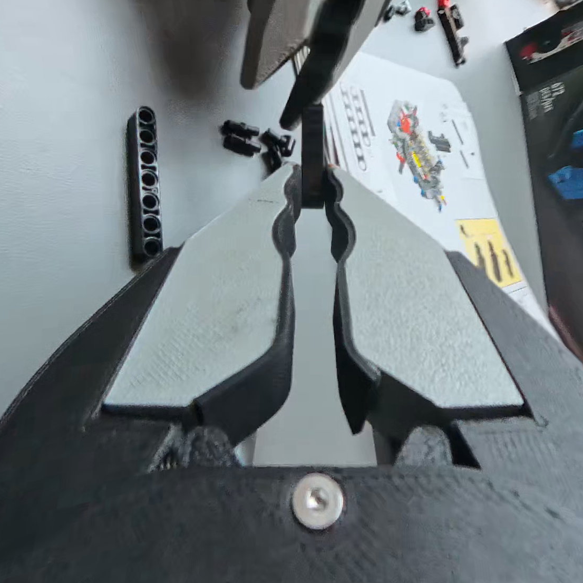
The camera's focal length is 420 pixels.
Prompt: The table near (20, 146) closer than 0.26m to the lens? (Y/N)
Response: Y

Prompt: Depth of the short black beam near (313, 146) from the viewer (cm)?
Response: about 14.3cm

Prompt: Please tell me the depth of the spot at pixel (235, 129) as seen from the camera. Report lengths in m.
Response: about 0.175m

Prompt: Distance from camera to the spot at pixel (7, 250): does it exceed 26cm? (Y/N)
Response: N

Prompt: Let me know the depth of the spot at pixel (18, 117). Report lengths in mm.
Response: about 127mm

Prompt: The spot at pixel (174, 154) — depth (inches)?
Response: about 6.3in

